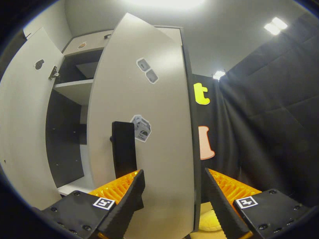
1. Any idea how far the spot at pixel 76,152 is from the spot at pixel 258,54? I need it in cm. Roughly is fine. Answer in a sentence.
The spot at pixel 258,54 lies at a distance from the spot at pixel 76,152 of about 160 cm.
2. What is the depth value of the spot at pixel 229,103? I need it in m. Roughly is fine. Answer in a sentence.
From the viewpoint of this photo, the spot at pixel 229,103 is 1.13 m away.
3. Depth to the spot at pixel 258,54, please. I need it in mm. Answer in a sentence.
From the viewpoint of this photo, the spot at pixel 258,54 is 711 mm away.
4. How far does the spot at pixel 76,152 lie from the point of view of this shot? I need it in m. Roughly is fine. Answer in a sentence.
Measured from the camera, the spot at pixel 76,152 is 0.57 m away.
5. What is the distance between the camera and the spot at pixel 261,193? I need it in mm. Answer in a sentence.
The distance between the lens and the spot at pixel 261,193 is 58 mm.
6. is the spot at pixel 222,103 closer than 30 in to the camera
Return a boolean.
false
